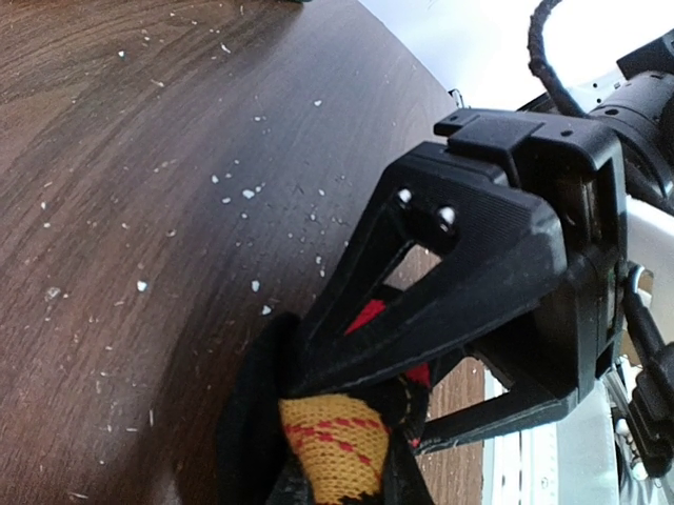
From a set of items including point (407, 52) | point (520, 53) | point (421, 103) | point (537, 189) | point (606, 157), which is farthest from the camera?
point (520, 53)

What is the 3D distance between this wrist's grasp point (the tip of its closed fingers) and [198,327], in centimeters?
5.8

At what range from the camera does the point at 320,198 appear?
0.17 meters

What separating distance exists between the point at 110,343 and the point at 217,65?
14.4 centimetres

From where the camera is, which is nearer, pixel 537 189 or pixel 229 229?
pixel 537 189

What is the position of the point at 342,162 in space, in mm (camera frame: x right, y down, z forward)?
(-2, -57, 197)

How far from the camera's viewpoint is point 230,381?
102 millimetres

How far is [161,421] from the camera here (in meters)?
0.08

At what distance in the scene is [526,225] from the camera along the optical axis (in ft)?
0.20

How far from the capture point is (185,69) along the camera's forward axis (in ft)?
0.46

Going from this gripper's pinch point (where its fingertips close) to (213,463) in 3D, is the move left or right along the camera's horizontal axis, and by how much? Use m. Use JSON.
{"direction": "left", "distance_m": 0.040}

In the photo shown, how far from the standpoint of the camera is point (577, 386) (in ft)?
0.32

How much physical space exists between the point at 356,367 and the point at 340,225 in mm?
101

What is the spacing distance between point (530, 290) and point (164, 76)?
0.16 m

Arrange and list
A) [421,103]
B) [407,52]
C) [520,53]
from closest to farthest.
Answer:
[421,103]
[407,52]
[520,53]

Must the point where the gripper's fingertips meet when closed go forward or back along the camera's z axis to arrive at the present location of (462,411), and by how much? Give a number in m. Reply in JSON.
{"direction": "forward", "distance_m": 0.019}

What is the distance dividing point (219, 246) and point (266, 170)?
0.157ft

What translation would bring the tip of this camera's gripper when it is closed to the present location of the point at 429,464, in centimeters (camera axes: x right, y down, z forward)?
(3.8, 4.3, 5.2)

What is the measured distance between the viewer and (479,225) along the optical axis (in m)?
0.07

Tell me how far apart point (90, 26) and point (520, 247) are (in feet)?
0.61

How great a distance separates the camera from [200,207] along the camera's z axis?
0.12 meters

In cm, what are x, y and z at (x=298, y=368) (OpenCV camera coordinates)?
(-1.3, 2.8, 9.0)

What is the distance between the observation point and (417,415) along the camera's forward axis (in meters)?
0.09

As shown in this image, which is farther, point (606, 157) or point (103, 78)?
point (103, 78)

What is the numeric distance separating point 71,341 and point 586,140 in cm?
13.5

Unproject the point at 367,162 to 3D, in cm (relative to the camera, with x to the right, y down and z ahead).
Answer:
(1.3, -6.2, 21.6)
